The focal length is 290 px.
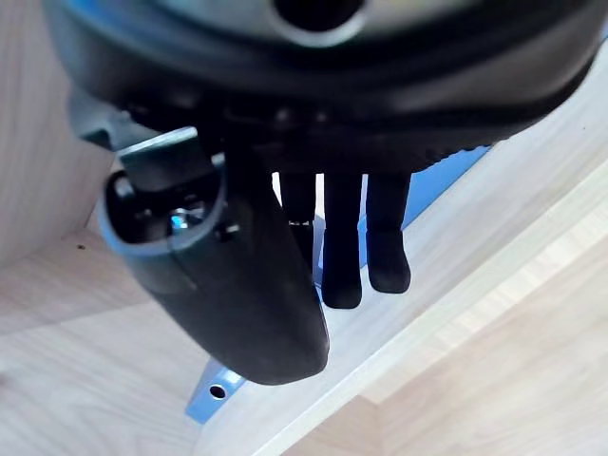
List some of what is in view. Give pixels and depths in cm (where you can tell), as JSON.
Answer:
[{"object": "pale wooden shelf", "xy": [494, 275], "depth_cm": 15.4}, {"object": "blue folder", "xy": [214, 400]}]

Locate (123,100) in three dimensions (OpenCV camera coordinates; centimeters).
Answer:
(-2.9, -2.1, 4.5)

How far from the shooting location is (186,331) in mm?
68

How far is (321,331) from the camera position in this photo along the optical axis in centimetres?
8.3

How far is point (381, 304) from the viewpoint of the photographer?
0.706ft

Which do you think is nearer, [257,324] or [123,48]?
[123,48]

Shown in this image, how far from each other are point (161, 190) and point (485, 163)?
23.7cm

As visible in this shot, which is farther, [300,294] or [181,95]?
[300,294]

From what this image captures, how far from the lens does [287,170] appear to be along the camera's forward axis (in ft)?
0.21

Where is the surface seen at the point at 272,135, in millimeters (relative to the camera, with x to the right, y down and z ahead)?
(-7, -18, 52)

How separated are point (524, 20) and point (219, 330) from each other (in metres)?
0.08

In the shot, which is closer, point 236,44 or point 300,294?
point 236,44

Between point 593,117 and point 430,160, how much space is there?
16.4 centimetres

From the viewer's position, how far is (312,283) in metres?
0.08

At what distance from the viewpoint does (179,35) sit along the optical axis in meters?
0.04

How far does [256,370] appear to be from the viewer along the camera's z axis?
0.08 m

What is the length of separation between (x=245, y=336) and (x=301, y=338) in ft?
0.05

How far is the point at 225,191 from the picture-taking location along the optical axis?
1.97 inches
